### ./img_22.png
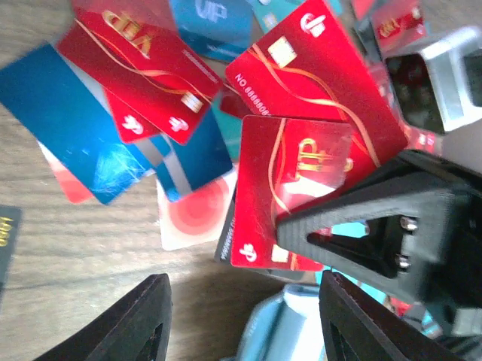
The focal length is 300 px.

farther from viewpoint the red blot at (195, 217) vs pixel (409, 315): pixel (409, 315)
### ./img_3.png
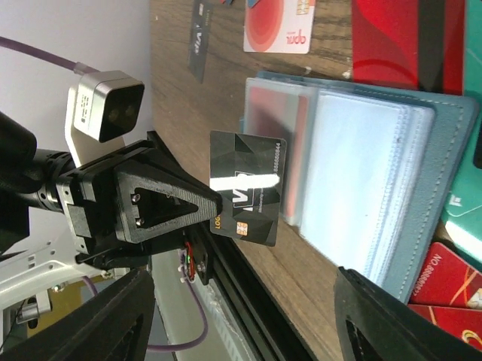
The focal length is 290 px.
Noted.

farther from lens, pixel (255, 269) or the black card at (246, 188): pixel (255, 269)
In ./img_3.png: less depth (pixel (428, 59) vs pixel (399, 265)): pixel (428, 59)
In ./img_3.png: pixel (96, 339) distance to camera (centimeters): 6
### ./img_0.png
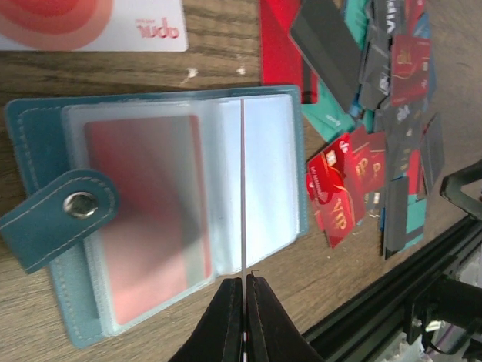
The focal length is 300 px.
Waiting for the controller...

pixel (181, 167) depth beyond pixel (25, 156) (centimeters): 3
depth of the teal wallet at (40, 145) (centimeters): 11
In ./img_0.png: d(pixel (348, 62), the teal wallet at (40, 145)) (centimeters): 22
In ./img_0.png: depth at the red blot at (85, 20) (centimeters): 12
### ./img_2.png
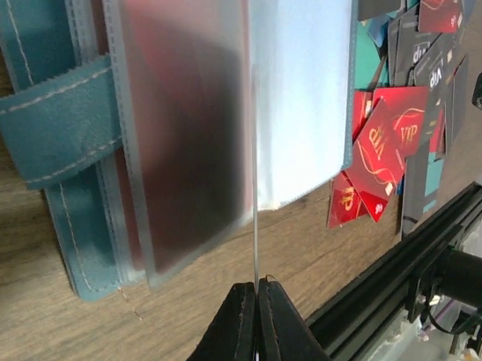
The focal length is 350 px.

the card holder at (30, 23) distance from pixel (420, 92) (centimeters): 26
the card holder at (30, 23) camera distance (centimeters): 8
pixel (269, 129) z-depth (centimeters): 14
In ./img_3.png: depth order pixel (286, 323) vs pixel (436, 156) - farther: pixel (286, 323)
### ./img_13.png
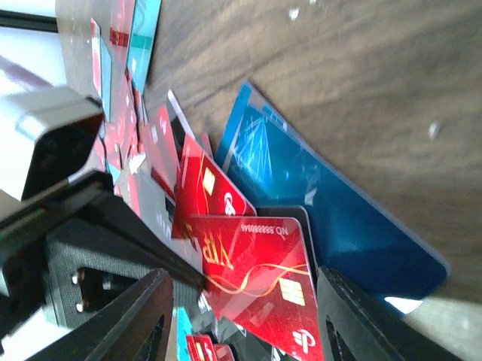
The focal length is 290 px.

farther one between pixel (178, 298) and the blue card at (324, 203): pixel (178, 298)
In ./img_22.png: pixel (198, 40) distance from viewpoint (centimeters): 19
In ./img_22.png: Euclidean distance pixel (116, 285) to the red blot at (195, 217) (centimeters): 7
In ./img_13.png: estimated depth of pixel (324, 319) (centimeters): 9
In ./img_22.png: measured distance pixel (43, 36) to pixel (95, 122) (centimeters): 5
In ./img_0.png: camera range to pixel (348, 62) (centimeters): 24
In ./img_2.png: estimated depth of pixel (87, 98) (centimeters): 8
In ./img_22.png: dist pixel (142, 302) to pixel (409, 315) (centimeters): 42
